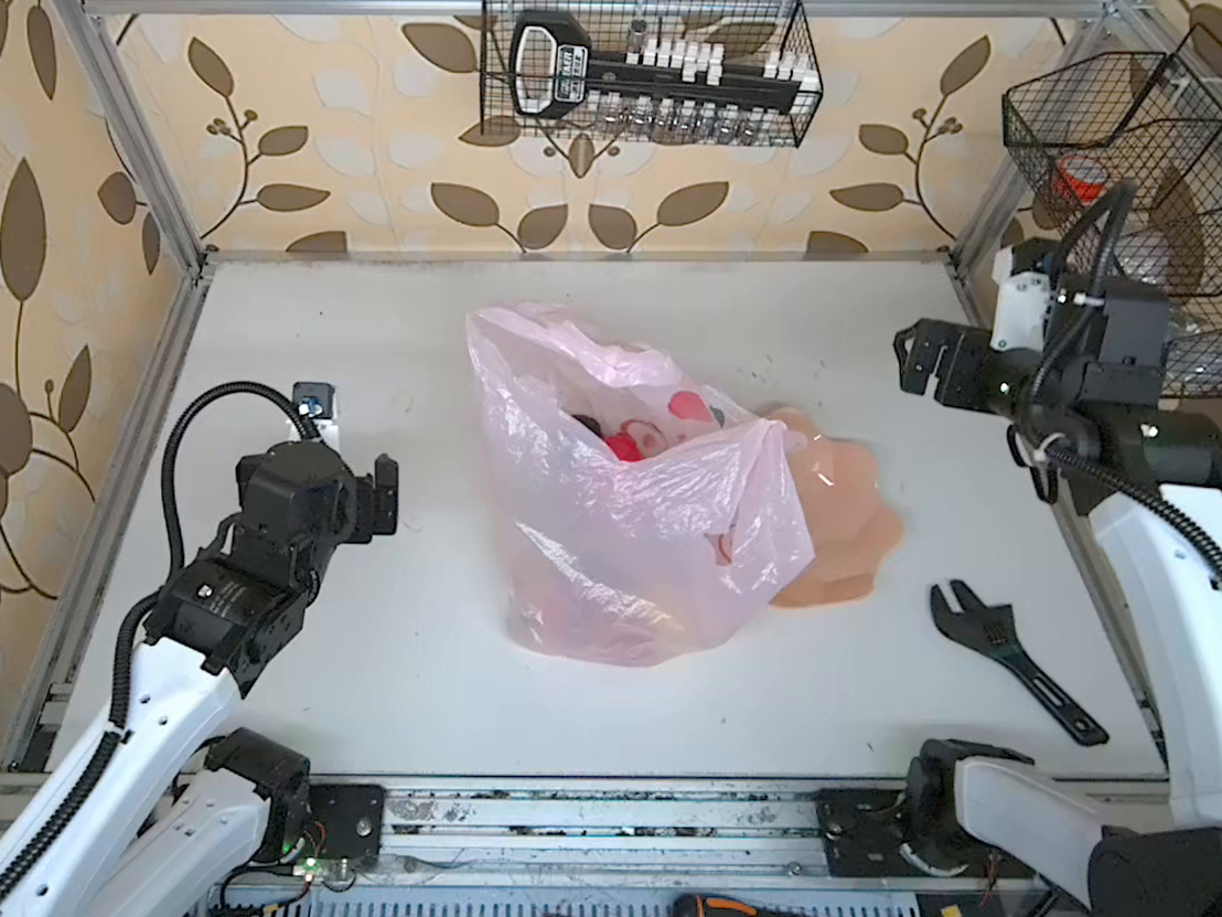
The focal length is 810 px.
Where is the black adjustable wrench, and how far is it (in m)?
(969, 625), 0.872 m
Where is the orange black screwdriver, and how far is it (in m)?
(699, 915), 0.686 m
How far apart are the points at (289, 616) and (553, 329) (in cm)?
31.5
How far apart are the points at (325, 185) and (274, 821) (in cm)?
79.8
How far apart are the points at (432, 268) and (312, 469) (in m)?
0.671
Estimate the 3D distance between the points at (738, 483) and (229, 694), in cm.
43.2
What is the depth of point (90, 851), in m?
0.438
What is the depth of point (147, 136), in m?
1.092
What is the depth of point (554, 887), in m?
0.730
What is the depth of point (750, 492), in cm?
71.6
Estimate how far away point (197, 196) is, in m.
1.185
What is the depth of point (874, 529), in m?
0.915
